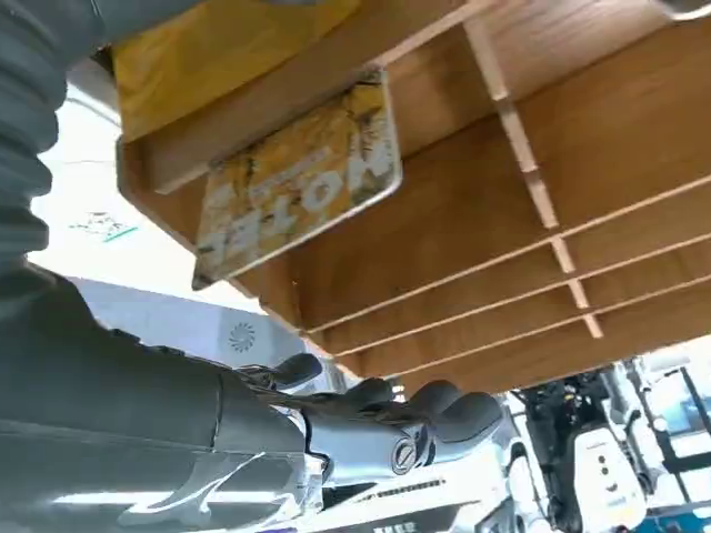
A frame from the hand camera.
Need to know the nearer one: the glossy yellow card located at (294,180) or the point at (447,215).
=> glossy yellow card located at (294,180)
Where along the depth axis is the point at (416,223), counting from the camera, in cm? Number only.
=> 18.2
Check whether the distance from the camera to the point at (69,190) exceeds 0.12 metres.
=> yes
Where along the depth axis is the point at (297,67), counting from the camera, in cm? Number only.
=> 12.1
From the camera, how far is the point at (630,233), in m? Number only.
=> 0.159
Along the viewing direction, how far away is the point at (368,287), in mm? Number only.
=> 183
